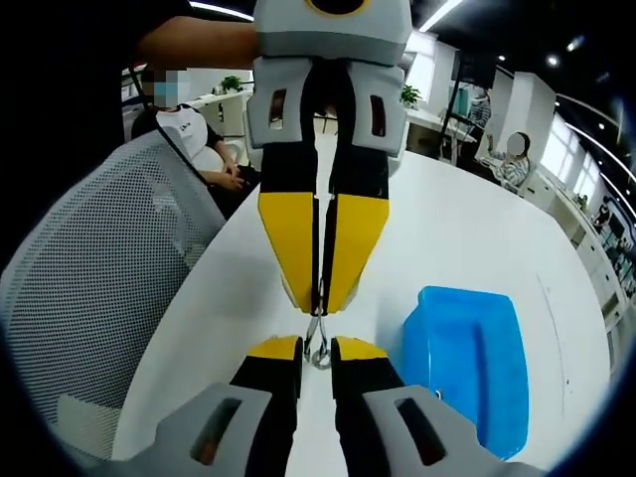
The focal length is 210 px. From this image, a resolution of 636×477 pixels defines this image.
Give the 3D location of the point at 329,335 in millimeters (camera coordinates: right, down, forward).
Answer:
(9, 82, 174)

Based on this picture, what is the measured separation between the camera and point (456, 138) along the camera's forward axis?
1516 millimetres

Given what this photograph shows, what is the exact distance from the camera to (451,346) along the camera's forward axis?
163 mm

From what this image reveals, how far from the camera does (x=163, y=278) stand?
19.4 cm

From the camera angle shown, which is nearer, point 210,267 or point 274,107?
point 274,107

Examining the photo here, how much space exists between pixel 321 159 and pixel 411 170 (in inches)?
9.00

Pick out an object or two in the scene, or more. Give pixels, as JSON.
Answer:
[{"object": "small washer", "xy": [321, 357]}, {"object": "mesh office chair", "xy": [93, 289]}]

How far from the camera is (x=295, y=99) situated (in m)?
0.079

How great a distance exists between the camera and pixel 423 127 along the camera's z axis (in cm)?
210.8

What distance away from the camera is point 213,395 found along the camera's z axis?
0.048 m

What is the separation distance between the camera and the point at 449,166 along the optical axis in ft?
1.834

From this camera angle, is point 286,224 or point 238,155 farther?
point 238,155

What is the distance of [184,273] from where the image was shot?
0.221m

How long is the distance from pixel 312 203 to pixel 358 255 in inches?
1.01

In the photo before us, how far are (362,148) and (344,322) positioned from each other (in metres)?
0.155

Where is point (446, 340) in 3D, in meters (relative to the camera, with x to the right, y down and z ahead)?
(0.130, 0.099, 0.169)

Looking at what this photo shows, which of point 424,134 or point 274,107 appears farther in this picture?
point 424,134

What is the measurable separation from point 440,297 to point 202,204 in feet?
0.952
